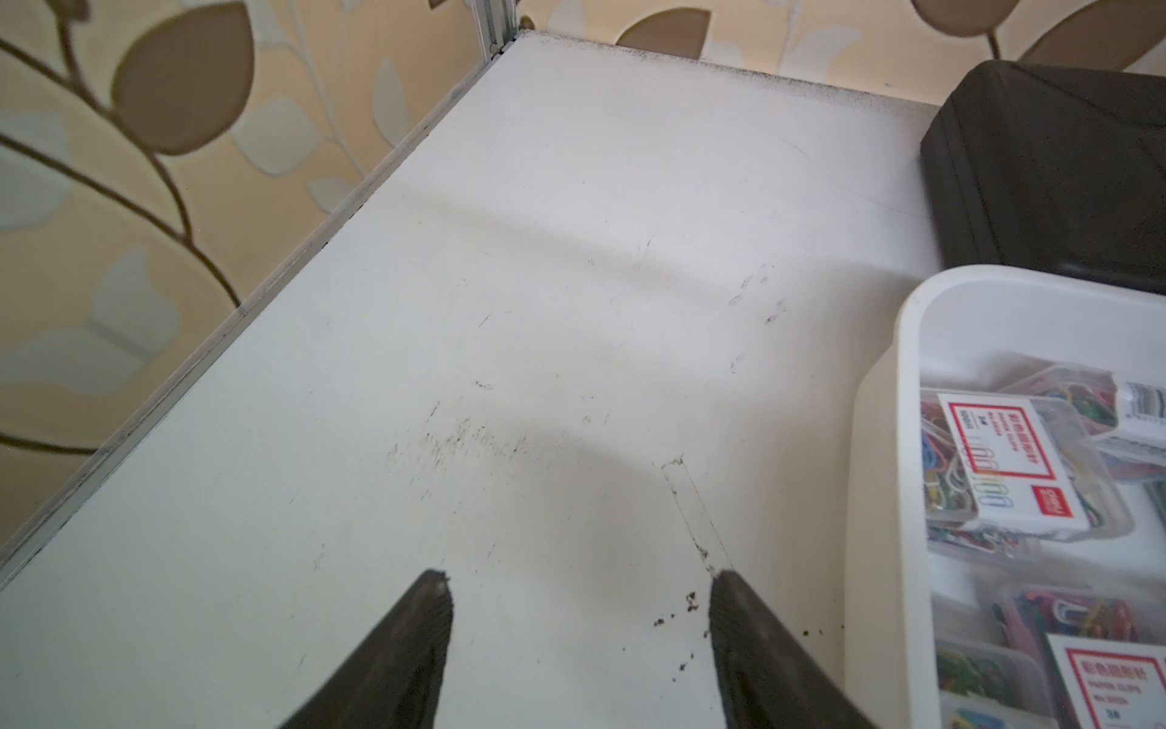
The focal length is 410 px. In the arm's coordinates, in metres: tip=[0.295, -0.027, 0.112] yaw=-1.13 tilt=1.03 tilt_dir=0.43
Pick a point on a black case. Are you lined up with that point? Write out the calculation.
Black case: at (1040, 158)
Going straight down, the gripper lands at: (578, 615)
Gap right in the picture ≈ 0.258 m
Gap up in the picture ≈ 0.202 m
Picture right, in the arm's axes = (cos(yaw), sin(yaw)) = (cos(-1.13), sin(-1.13)) = (0.427, -0.904)
Picture up, in the arm's axes = (-sin(yaw), cos(yaw)) = (0.904, 0.427)
Move = gap right × picture right + gap up × picture up = 0.258 × (0.427, -0.904) + 0.202 × (0.904, 0.427) = (0.293, -0.147) m
Target = tip + move = (0.295, -0.027) + (0.293, -0.147) = (0.588, -0.174) m
Length of the move = √(0.293² + (-0.147)²) = 0.328 m
Lined up (within 0.02 m)? 0.328 ≥ 0.02, so no
